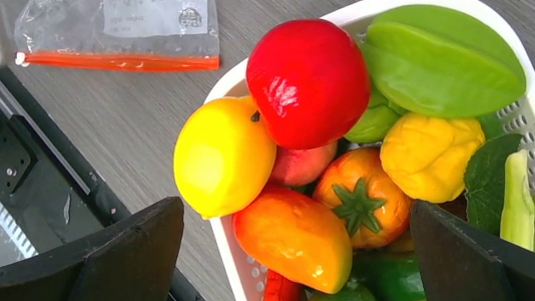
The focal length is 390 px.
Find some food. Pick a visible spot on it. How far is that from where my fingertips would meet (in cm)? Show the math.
Where the fingertips would meet: at (294, 208), depth ~ 14.9 cm
Food: at (308, 82), depth ~ 21.4 cm
Forward = object depth - fingertip depth = 21.4 - 14.9 = 6.5 cm
Right of the fingertips ~ 0.6 cm
Down from the fingertips ~ -6.1 cm
Straight-line distance = sqrt(forward**2 + right**2 + down**2) = sqrt(6.5**2 + 0.6**2 + (-6.1)**2) = 8.9 cm
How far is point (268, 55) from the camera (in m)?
0.224
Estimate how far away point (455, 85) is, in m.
0.222
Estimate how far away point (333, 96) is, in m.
0.217
